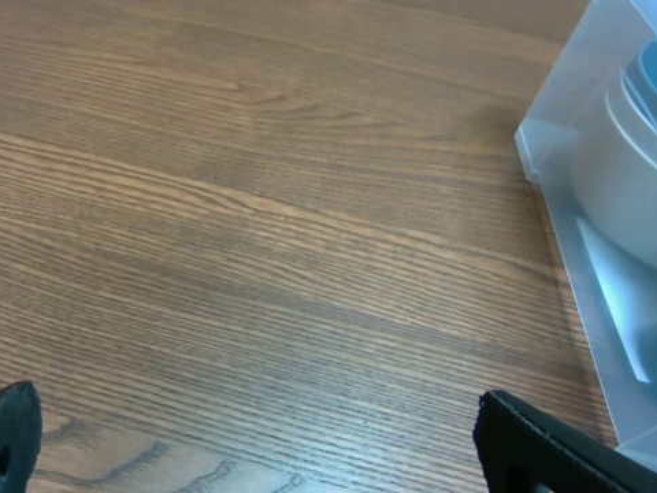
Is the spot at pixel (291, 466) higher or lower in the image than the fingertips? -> lower
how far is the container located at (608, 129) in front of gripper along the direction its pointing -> 197 mm
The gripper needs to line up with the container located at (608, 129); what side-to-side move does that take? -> right: 206 mm
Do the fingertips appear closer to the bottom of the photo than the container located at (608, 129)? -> yes
